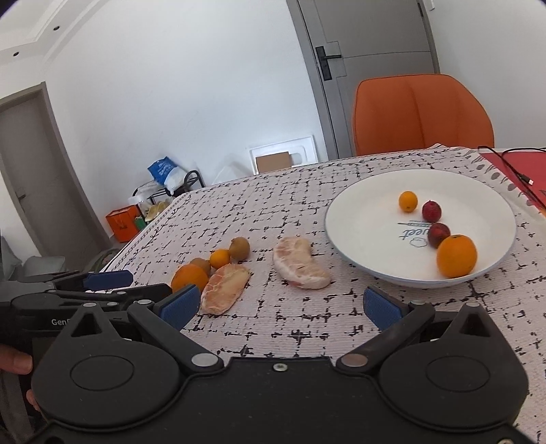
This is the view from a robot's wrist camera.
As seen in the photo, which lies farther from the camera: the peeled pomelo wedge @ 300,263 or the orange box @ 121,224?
the orange box
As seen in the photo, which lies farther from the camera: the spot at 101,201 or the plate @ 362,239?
the spot at 101,201
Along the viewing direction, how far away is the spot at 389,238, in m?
0.26 metres
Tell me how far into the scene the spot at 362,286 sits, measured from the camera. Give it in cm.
22 centimetres
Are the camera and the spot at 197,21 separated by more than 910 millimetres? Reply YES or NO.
YES
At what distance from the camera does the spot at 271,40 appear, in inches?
53 inches
